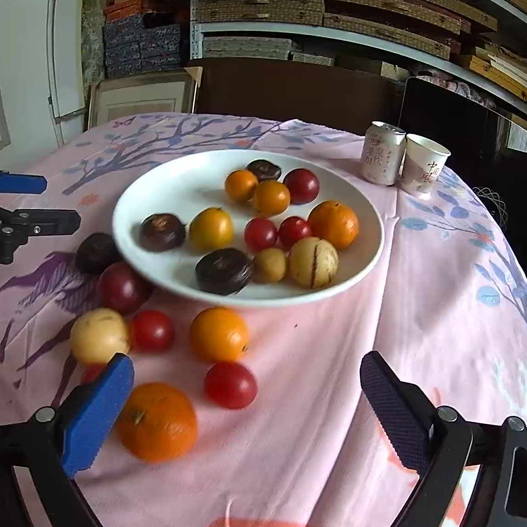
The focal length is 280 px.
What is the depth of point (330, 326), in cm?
20.3
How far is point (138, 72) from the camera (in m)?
1.147
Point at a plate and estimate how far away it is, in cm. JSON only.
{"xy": [183, 186], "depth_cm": 31.7}
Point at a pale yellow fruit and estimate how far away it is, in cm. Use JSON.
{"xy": [313, 257], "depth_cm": 20.3}
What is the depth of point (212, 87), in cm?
105.8
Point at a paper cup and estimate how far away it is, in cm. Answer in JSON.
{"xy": [426, 157], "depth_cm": 31.8}
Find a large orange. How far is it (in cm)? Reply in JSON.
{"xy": [157, 421], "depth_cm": 11.9}
